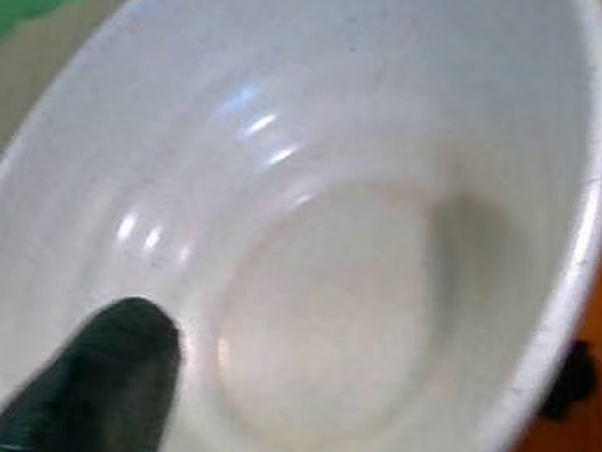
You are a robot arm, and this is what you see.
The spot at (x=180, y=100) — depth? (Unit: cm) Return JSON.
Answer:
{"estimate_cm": 19.7}
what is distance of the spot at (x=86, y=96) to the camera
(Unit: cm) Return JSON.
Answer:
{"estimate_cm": 19.5}
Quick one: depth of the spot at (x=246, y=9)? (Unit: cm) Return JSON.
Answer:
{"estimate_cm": 18.6}
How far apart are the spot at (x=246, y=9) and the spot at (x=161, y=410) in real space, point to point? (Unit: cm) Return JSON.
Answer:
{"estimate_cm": 12.1}
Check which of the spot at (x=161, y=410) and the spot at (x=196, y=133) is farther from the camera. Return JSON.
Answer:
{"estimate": "spot at (x=196, y=133)"}
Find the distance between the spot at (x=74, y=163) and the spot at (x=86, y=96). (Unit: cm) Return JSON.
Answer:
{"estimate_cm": 1.8}
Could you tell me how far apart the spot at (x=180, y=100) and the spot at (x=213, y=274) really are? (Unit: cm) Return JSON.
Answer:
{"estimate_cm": 4.9}
